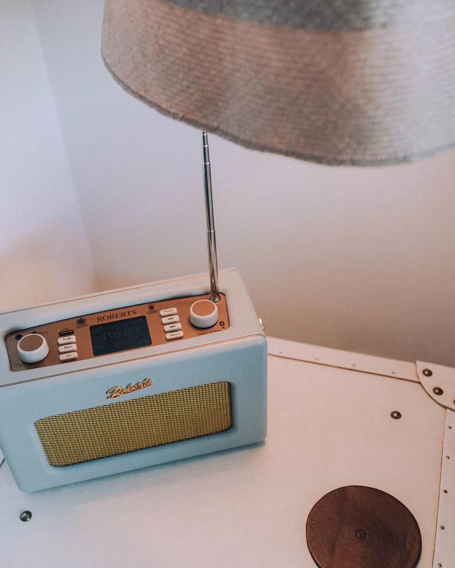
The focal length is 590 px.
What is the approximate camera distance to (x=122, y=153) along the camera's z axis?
99 centimetres

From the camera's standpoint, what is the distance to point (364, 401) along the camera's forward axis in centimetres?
83

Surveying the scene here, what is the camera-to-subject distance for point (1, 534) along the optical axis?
70cm

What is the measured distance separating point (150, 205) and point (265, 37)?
2.18 ft

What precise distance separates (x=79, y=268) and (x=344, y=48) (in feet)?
2.69

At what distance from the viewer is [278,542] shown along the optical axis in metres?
0.68

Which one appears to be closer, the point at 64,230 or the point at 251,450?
the point at 251,450

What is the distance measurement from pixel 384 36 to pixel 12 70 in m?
0.65

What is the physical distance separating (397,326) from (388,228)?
0.21 metres

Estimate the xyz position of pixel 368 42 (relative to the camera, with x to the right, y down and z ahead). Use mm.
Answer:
(85, -146, 375)

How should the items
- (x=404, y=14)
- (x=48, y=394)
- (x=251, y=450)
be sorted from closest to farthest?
(x=404, y=14) → (x=48, y=394) → (x=251, y=450)

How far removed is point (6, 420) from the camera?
0.64 m

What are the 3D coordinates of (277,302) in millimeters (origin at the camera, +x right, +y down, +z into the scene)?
(92, 35, 1094)

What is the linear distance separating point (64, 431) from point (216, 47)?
0.47 metres

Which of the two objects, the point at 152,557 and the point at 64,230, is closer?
the point at 152,557

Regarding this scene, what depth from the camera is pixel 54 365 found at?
657mm

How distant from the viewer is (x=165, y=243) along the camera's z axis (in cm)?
107

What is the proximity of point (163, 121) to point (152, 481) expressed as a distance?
0.54 m

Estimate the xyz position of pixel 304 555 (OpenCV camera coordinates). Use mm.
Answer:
(91, 317, 663)

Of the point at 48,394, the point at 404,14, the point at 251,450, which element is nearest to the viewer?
the point at 404,14

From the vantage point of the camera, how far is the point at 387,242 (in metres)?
0.95

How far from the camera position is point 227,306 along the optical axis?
0.72m

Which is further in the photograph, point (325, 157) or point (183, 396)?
point (183, 396)
